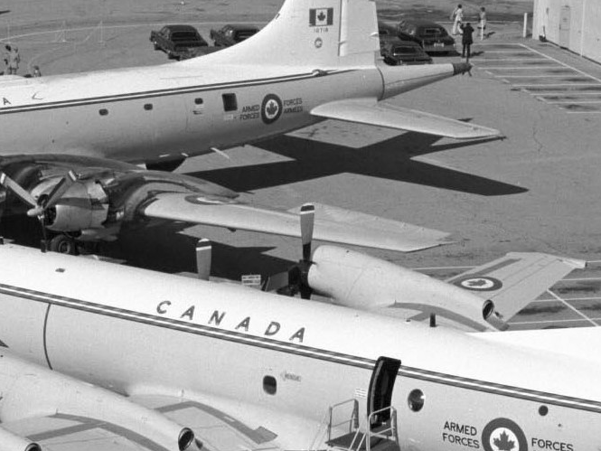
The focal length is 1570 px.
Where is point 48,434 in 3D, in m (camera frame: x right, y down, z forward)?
(-4.34, 3.59, 27.15)

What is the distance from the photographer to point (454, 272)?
4086cm

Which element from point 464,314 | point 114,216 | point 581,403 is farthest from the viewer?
point 114,216

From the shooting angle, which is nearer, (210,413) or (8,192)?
(210,413)

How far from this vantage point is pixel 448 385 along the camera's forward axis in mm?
26293

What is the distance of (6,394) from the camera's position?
28.6 metres

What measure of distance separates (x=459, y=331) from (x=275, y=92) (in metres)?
20.0

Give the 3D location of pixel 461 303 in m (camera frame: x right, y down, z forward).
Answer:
(3.23, 1.56, 31.48)

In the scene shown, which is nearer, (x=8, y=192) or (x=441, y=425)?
(x=441, y=425)

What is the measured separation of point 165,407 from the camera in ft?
94.6

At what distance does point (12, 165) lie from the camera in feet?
135

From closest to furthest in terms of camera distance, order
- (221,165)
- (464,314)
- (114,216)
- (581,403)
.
(581,403)
(464,314)
(114,216)
(221,165)

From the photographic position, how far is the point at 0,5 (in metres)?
79.8

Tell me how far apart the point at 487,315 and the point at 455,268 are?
9.82 metres

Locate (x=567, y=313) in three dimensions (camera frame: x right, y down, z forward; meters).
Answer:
(6.45, 2.12, 37.87)

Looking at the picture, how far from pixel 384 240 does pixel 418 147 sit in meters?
19.0

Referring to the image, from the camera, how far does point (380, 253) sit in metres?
41.5

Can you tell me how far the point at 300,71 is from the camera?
4741 centimetres

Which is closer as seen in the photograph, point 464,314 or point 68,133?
point 464,314

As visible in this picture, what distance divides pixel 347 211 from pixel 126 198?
5.65m

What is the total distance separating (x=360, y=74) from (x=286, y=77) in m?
2.69

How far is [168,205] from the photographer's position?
130 ft

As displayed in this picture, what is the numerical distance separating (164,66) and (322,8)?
516cm
